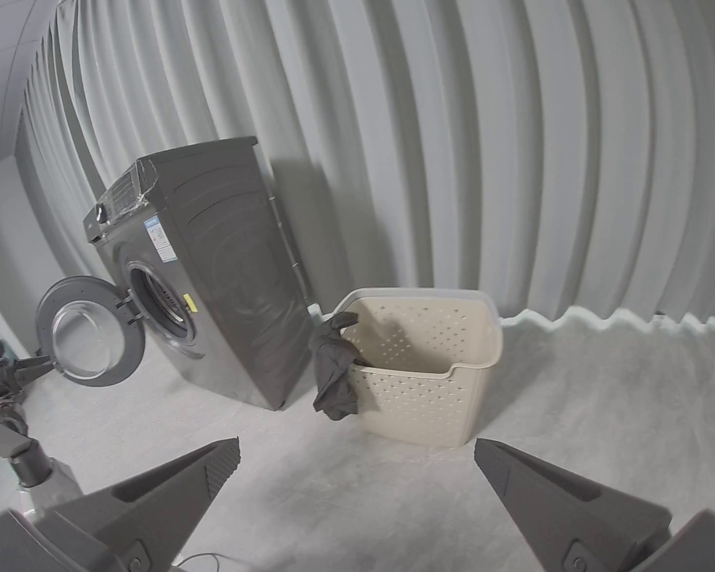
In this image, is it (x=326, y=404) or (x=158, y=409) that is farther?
(x=158, y=409)

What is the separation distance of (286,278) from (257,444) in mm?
582

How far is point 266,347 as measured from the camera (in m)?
0.768

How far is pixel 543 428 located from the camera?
1.809ft

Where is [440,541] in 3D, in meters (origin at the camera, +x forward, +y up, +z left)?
(0.383, -0.566, -0.192)

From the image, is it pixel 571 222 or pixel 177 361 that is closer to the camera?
pixel 571 222

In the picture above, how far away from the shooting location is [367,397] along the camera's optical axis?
0.558m

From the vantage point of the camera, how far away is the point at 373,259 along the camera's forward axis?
3.470ft

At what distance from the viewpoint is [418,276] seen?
0.995 m

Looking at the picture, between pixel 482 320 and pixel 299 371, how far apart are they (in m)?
0.683

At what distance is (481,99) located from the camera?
0.638 m

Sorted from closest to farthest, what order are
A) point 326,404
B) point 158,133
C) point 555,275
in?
point 326,404 < point 555,275 < point 158,133

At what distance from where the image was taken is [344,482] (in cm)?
55.9

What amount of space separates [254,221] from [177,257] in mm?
282

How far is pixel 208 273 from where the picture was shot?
1.894ft

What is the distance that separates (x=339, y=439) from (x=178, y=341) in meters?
0.660

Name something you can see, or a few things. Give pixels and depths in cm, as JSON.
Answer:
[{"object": "dark grey garment", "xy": [332, 370], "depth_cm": 48.0}, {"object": "laundry basket", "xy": [430, 378], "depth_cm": 45.9}, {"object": "washing machine", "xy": [216, 261], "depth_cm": 60.2}]

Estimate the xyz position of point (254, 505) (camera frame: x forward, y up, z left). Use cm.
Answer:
(52.0, -60.9, 29.0)
